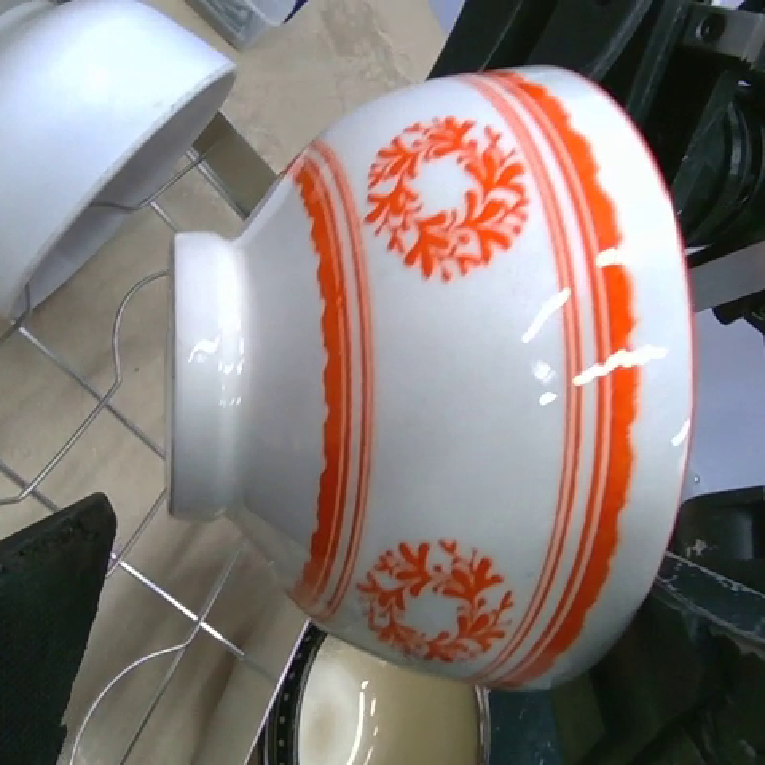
spatial distance the orange-patterned bowl at pixel [432, 370] to the white bowl at pixel [66, 115] = 0.144 meters
the orange-patterned bowl at pixel [432, 370] width estimate = 0.069 meters
